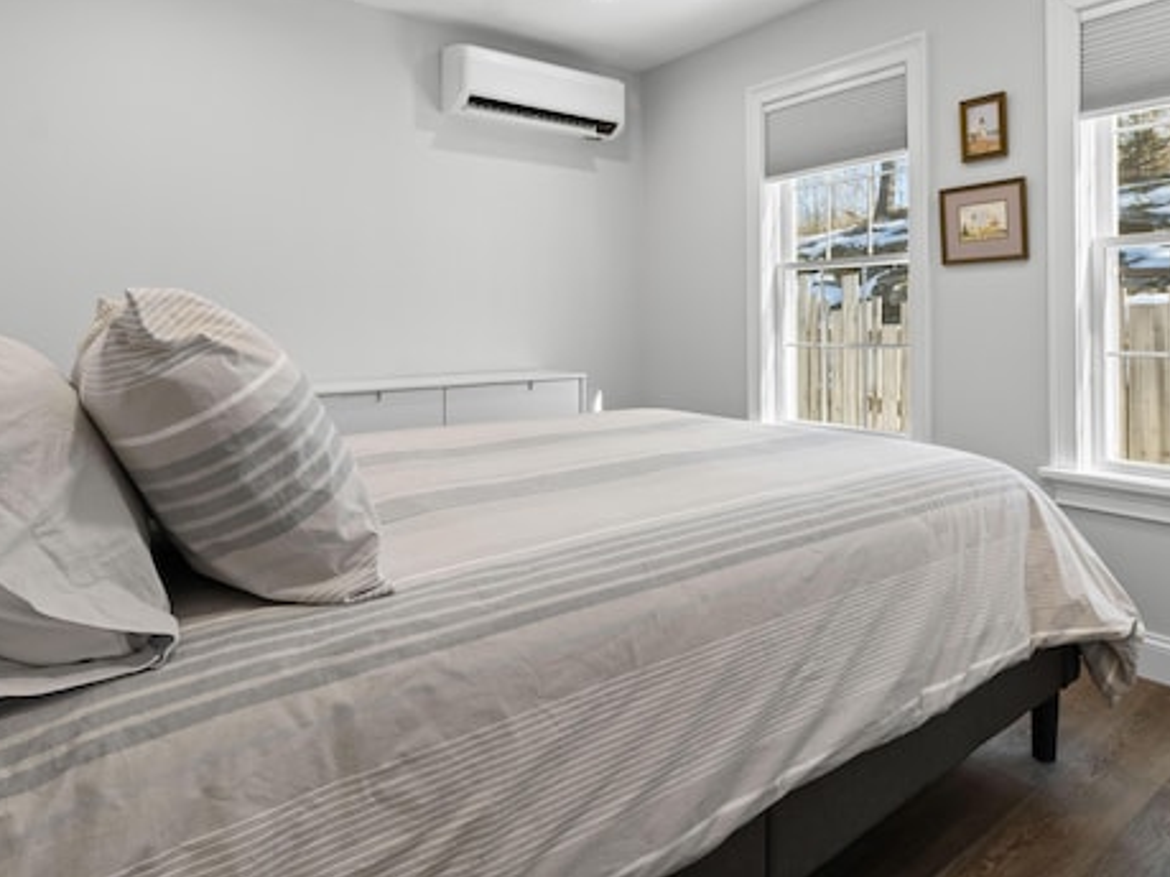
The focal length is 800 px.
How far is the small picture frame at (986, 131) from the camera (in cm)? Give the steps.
Opposite edges: (984, 94), (984, 161)
Physical size ≈ 25.1 cm
Size in the image = 161 − 94 = 67 px
Depth = focal length × physical size / size in the image = 800 × 25.1 / 67 = 299.7 cm
